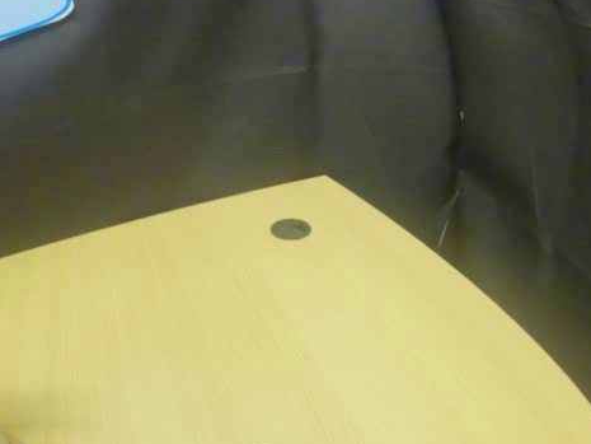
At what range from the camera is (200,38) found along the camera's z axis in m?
0.510

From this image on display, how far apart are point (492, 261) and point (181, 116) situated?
21.90 inches

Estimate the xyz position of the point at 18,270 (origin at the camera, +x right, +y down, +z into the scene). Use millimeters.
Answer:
(-398, 71, 489)

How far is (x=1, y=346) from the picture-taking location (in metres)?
0.342

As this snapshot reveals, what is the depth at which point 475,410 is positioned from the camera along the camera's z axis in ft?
0.953

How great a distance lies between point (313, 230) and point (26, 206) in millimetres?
422

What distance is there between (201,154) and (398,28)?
1.348 ft

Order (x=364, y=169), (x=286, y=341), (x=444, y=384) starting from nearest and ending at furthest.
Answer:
(x=444, y=384)
(x=286, y=341)
(x=364, y=169)

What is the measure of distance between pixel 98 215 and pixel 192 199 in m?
0.148

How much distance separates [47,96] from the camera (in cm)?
46.2

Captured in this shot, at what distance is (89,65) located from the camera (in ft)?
1.530

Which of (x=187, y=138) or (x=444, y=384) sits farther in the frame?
(x=187, y=138)

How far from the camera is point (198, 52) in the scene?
51.9 centimetres

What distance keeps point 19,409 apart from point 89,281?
22.1 centimetres

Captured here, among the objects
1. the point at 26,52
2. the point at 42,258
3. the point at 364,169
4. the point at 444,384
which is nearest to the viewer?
the point at 444,384

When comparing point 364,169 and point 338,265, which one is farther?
point 364,169

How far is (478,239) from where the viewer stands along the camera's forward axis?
67.0cm

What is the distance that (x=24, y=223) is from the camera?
0.523m

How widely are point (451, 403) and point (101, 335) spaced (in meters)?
0.354

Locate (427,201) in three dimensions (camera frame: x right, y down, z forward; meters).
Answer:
(0.257, -0.051, 0.758)

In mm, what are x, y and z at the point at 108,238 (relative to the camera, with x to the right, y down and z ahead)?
(-274, 24, 557)

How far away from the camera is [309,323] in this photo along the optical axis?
1.281 ft

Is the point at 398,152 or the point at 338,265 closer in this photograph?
the point at 338,265
